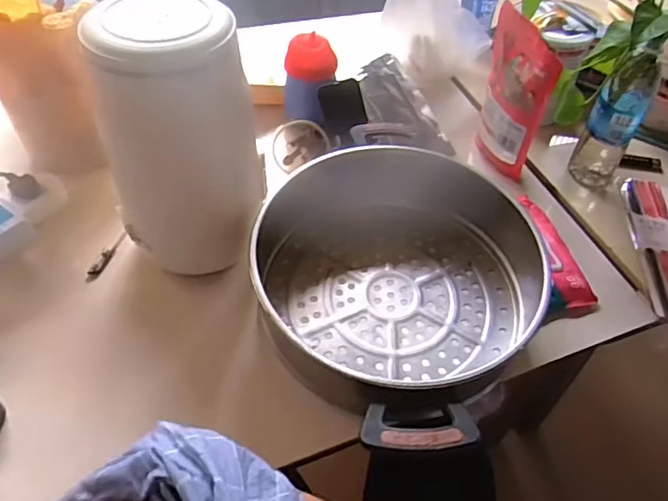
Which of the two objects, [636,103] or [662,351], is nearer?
[636,103]

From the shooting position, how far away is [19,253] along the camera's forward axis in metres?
0.648

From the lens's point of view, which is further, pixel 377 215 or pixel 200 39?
pixel 377 215

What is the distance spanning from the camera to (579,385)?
1.190m

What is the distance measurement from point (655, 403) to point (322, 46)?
997mm

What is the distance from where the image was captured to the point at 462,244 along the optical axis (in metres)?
0.691

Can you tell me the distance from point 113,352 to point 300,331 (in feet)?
0.655

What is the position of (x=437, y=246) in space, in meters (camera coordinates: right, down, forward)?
(0.135, -0.007, 0.694)

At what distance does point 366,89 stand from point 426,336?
1.123 ft

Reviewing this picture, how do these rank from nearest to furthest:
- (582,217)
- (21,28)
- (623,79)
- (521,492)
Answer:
(21,28)
(623,79)
(582,217)
(521,492)

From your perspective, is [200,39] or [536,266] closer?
[200,39]

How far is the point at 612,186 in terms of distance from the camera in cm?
77.2

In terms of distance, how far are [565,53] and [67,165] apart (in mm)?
734

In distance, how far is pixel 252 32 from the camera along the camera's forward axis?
1006 millimetres

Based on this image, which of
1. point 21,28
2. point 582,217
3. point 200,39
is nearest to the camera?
point 200,39

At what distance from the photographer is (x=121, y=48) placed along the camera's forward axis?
1.486ft

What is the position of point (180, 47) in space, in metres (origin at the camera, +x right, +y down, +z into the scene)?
(-0.133, -0.176, 0.462)

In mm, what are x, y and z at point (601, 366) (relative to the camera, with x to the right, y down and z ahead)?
(568, 243, 1141)

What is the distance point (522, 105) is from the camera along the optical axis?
2.261 ft

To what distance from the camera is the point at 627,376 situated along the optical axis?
3.686ft

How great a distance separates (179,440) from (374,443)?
0.570 ft

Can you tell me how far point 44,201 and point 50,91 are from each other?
13.3 centimetres

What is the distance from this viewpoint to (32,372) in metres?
0.587
